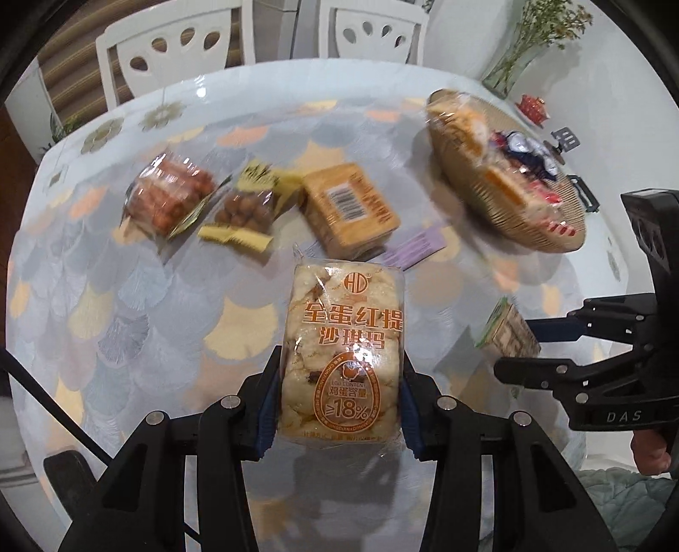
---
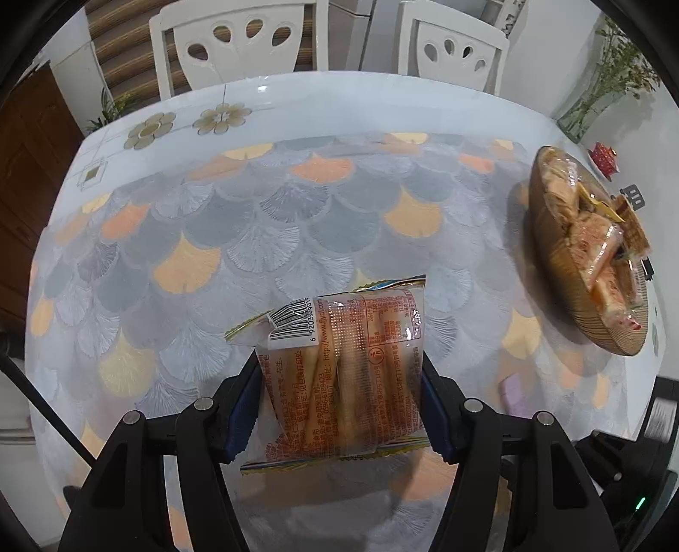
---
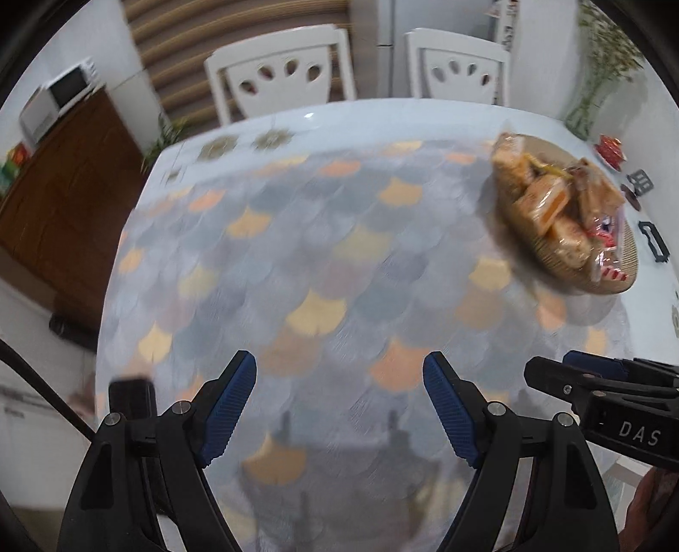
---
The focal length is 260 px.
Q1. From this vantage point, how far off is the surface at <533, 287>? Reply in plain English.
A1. Its depth is about 24.1 centimetres.

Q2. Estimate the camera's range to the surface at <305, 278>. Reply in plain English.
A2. 26.3 centimetres, roughly.

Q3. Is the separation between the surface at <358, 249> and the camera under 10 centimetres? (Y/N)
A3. N

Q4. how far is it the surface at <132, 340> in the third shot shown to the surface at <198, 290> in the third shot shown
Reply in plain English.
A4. About 11.2 centimetres apart.

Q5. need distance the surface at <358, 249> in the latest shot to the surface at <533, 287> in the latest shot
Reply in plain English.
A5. About 20.9 centimetres apart.

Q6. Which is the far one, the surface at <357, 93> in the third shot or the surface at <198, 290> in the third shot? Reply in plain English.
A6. Probably the surface at <357, 93> in the third shot.

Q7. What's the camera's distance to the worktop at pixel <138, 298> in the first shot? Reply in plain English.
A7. That's 16.8 centimetres.

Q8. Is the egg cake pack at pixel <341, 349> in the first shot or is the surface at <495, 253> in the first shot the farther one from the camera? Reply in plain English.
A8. The more distant is the surface at <495, 253> in the first shot.

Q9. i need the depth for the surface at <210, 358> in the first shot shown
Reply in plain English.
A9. It's 16.7 centimetres away.

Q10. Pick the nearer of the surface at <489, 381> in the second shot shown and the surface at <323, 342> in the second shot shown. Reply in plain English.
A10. The surface at <323, 342> in the second shot shown, it seems.

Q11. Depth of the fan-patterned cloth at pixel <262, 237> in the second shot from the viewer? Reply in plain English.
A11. I'd estimate 19.1 centimetres.

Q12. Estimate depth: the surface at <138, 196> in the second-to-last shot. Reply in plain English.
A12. I'd estimate 19.6 centimetres.

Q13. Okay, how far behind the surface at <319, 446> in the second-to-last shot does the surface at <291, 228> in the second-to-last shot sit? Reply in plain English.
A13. 10.8 centimetres more distance.

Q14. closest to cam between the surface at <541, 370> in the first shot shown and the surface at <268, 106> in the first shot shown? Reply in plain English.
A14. It's the surface at <541, 370> in the first shot shown.

